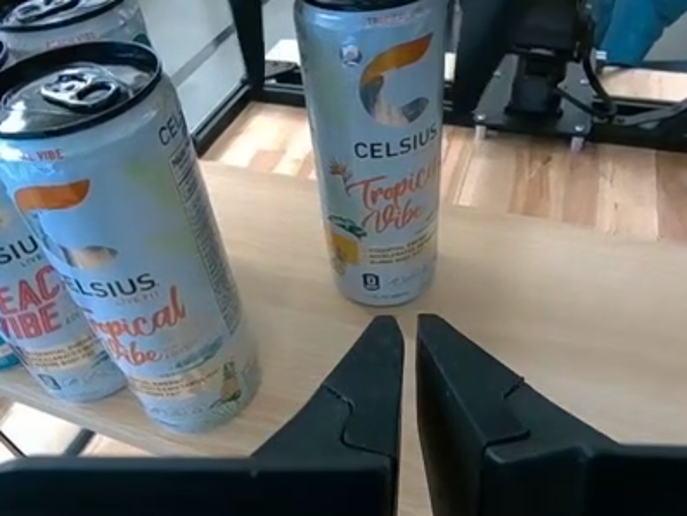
(1) The spot at 565,132 nearer to the lens than the spot at 618,54?
A. Yes
B. No
Solution: A
(2) Is the spot at 653,336 further away from the camera than the spot at 6,7?
A. No
B. Yes
Solution: B
(3) From the camera's point of view, is the spot at 336,23 or the spot at 26,0 farther away?
A. the spot at 336,23
B. the spot at 26,0
Solution: B
(4) distance from camera to the spot at 469,63?
A. 409 millimetres
B. 747 millimetres
C. 224 millimetres
Solution: C
